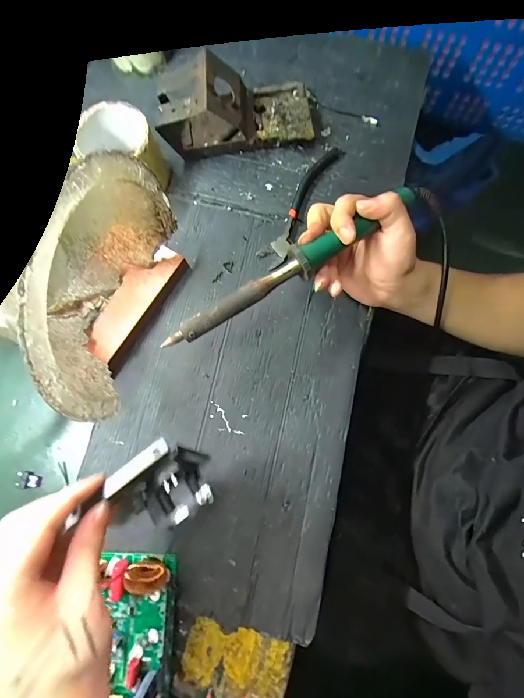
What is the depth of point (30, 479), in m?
0.352
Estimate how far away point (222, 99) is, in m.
0.363
